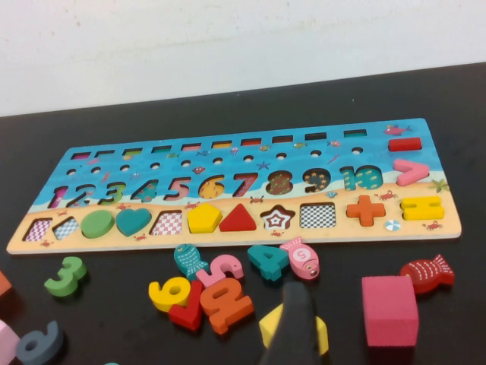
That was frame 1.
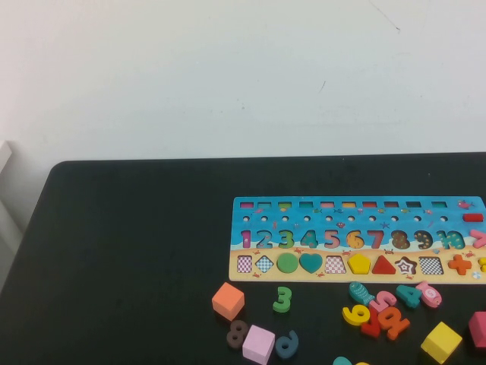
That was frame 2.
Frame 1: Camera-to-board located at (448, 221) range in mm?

Maybe 360 mm.

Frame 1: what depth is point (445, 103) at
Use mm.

About 481 mm from the camera.

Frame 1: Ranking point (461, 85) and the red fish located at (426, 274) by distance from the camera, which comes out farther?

Looks like point (461, 85).

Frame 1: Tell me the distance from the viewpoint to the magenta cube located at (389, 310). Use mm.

The camera is 281 mm from the magenta cube located at (389, 310).

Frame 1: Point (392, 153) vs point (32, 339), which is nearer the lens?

Point (32, 339) sits closer.

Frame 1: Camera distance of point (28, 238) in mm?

Maybe 423 mm.

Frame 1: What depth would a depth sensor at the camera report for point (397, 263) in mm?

Maybe 346 mm.

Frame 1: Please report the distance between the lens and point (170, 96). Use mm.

594 mm, roughly.

